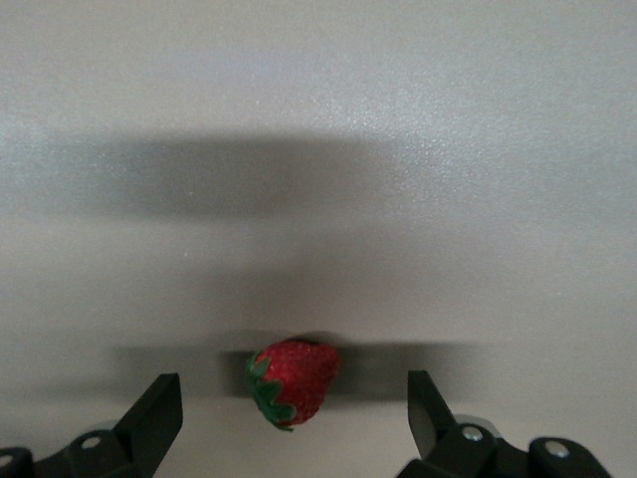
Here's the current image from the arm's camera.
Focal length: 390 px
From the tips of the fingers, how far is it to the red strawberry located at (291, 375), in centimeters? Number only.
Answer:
2.5
